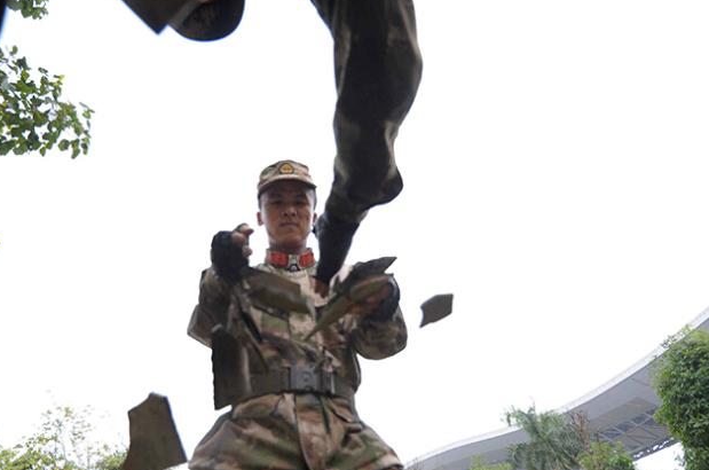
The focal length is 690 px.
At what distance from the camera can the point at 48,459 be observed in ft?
58.6

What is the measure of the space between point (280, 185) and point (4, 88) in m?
3.17

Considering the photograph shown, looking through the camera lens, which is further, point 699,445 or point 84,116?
point 699,445

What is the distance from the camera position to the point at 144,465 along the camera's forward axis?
1.99m

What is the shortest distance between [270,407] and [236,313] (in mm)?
499

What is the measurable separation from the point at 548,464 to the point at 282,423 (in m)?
29.0

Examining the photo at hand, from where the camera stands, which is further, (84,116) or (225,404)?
(84,116)

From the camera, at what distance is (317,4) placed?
5.51 ft

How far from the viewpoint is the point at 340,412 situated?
2.19m

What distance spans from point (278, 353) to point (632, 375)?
1371 inches

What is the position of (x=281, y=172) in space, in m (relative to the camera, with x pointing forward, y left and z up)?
(2.88, 0.31, 0.26)

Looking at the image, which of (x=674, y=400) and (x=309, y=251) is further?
(x=674, y=400)

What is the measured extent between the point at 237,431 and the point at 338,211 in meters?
0.74

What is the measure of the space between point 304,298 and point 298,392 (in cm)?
33

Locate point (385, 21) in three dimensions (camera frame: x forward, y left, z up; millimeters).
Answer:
(1574, -66, 477)

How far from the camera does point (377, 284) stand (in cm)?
216

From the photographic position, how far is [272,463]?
76.8 inches

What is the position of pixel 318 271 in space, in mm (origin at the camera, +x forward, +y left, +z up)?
(2200, 116, -115)

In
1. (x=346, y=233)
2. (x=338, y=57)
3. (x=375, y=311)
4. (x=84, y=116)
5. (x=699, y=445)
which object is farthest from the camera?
(x=699, y=445)

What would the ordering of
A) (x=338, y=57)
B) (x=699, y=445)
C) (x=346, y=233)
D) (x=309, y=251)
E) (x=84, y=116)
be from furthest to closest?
1. (x=699, y=445)
2. (x=84, y=116)
3. (x=309, y=251)
4. (x=346, y=233)
5. (x=338, y=57)

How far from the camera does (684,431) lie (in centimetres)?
1673

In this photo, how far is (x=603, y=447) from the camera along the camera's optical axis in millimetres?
21310

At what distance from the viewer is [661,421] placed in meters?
17.8
